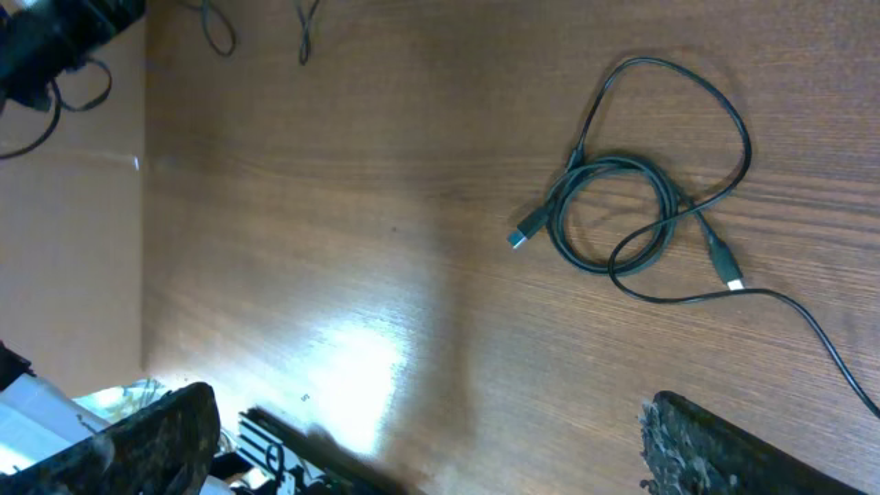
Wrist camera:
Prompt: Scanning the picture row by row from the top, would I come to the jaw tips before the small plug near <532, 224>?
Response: No

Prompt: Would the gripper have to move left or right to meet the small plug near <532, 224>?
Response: Right

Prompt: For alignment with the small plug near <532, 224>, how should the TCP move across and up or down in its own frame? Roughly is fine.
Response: Right 0.07 meters, down 0.06 meters

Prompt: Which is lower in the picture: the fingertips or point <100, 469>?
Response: Point <100, 469>

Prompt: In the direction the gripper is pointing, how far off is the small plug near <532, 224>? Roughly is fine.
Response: About 0.26 meters

